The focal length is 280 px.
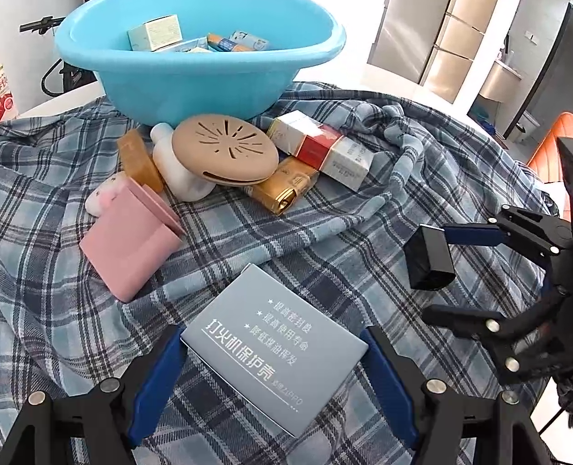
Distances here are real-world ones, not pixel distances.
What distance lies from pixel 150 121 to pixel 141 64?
10.8 cm

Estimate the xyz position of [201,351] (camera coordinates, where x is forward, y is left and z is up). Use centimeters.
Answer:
(9.9, 3.3, -4.7)

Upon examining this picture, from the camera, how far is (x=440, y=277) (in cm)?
18.1

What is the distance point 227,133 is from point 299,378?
181 millimetres

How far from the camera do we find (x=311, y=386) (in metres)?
0.092

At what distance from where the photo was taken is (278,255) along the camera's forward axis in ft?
0.585

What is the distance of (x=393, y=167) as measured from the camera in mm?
233

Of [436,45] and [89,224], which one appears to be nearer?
[89,224]

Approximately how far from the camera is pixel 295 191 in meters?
0.213

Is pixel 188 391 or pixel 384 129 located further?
pixel 384 129

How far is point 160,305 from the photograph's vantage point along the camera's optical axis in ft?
0.501

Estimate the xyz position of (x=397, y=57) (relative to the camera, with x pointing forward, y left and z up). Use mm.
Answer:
(1494, -745, 1178)

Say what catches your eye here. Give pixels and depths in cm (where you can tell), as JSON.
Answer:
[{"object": "amber block", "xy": [139, 161], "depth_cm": 18.5}, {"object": "tan perforated disc", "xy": [223, 149], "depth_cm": 18.7}, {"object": "red-and-white carton", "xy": [319, 147], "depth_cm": 21.7}, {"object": "white squat bottle", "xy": [177, 166]}, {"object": "shiny gold packet", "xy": [282, 184], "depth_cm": 21.3}]

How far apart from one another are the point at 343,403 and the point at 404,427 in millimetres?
80

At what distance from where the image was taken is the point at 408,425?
0.059 meters

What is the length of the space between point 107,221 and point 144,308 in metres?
0.065

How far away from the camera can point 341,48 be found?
0.218 m

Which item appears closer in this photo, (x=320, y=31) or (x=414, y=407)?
(x=414, y=407)
